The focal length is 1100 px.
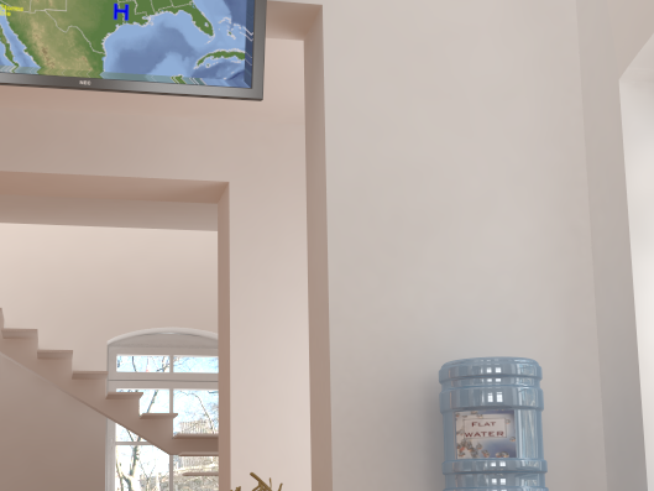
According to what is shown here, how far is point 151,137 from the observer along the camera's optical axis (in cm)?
680

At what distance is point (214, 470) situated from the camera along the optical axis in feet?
40.6

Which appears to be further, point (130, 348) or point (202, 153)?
point (130, 348)

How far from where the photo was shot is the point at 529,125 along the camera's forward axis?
4.65m

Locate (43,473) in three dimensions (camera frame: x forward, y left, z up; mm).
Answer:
(9909, 2616, -2100)

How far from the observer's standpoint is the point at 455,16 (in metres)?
4.69

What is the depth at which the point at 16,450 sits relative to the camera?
9.90m

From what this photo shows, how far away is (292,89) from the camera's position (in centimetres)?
649

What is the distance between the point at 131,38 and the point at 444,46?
1305 millimetres

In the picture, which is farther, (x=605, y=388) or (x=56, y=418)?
(x=56, y=418)

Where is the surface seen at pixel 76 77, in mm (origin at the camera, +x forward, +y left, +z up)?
(4147, 948, 634)

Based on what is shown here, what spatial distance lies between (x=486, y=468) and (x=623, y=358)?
0.83 m

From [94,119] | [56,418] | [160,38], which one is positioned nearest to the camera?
[160,38]

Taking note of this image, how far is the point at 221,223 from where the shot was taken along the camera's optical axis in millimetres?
7107

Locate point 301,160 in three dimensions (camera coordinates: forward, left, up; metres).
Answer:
(7.00, 0.17, 0.54)

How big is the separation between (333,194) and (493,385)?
102 centimetres

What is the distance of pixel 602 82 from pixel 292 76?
219 centimetres

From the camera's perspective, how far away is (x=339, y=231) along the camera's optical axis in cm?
434

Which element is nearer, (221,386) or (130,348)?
(221,386)

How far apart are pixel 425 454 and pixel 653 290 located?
107cm

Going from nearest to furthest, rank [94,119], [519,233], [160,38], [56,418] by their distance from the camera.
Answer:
[160,38], [519,233], [94,119], [56,418]

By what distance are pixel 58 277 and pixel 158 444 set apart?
1.98 m

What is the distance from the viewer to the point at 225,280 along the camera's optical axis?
6.87 meters
